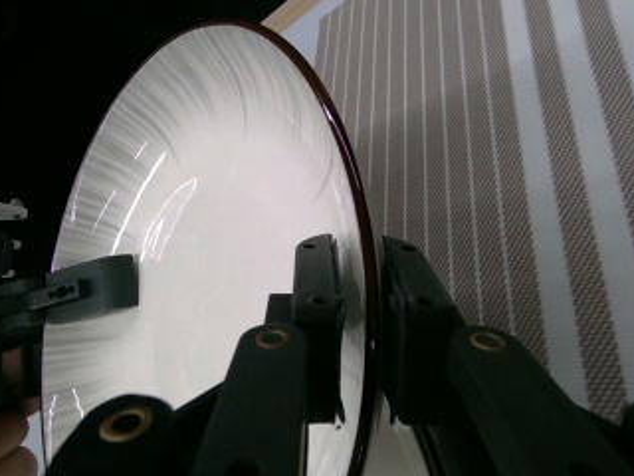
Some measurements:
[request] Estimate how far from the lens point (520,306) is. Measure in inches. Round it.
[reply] I'd estimate 7 in.
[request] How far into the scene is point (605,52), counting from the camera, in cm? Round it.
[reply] Its depth is about 19 cm.
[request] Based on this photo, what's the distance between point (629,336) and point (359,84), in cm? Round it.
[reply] Just about 23 cm.
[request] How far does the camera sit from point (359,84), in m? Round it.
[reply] It's roughly 0.31 m from the lens.
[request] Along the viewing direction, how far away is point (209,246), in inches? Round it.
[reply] It's about 6 in away.
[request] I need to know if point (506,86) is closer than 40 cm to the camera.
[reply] Yep
